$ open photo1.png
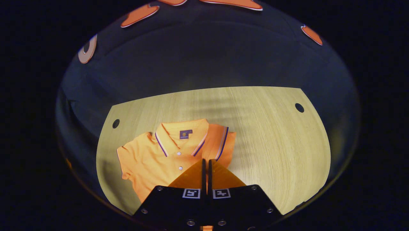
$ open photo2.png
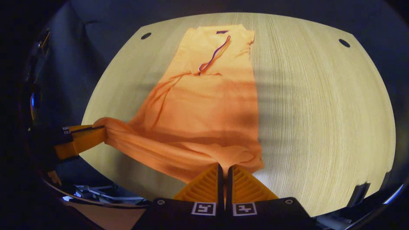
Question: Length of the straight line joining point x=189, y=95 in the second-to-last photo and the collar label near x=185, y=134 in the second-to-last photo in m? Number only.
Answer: 0.182

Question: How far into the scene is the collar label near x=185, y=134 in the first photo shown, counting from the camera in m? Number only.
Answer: 0.297

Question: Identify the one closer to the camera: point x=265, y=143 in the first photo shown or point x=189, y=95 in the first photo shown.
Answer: point x=265, y=143 in the first photo shown

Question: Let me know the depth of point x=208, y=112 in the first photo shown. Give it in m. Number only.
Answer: 0.339

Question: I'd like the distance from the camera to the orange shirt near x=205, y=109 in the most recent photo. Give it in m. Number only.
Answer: 0.268

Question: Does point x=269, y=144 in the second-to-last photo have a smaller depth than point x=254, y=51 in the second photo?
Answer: Yes

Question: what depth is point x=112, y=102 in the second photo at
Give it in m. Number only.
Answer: 0.354

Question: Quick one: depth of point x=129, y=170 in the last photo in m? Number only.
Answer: 0.266

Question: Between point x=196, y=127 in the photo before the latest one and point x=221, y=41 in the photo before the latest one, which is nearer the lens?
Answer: point x=221, y=41 in the photo before the latest one

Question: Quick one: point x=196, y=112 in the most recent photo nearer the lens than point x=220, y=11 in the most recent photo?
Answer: Yes

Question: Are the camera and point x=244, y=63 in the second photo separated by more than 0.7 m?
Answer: No

